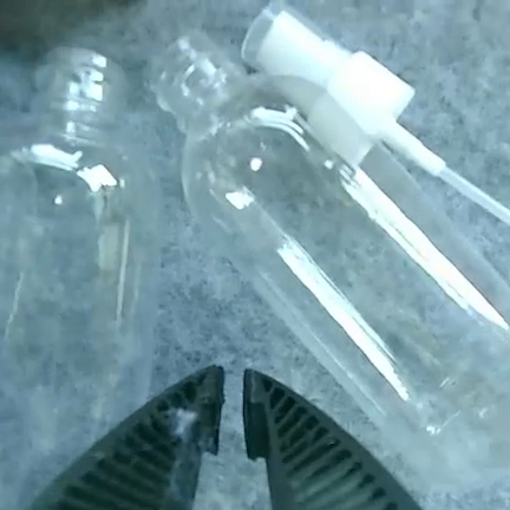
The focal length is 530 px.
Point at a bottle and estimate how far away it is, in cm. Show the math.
Position in the image: (466, 386)
Edge pixels: (279, 315), (420, 190)
Size in pixels = sqrt((420 - 279)^2 + (315 - 190)^2) = 188 px
Physical size ≈ 5.2 cm
Distance = focal length * physical size / size in pixels = 530 * 5.2 / 188 = 14.7 cm
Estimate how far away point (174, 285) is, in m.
0.135
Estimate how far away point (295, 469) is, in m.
0.093
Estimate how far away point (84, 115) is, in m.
0.137
